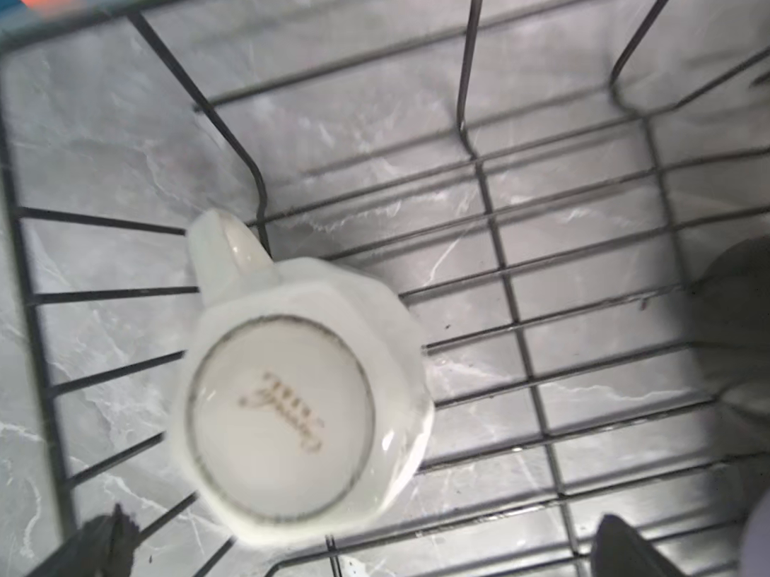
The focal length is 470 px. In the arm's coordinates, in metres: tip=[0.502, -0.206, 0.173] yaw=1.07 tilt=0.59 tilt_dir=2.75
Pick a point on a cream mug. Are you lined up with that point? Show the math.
Cream mug: at (304, 405)
Going straight down, the gripper lands at: (360, 516)
Gap right in the picture: about -0.013 m
Gap up in the picture: about 0.024 m
Picture right, in the arm's axes = (cos(yaw), sin(yaw)) = (cos(1.07), sin(1.07)) = (0.480, 0.877)
Picture up, in the arm's axes = (-sin(yaw), cos(yaw)) = (-0.877, 0.480)
Move = gap right * picture right + gap up * picture up = -0.013 * (0.480, 0.877) + 0.024 * (-0.877, 0.480) = (-0.027, 0.000) m
Target = tip + move = (0.502, -0.206) + (-0.027, 0.000) = (0.475, -0.206) m
Distance to move = sqrt((-0.027)^2 + 0.000^2) = 0.027 m
Lined up (within 0.02 m)? 0.027 >= 0.02, so no
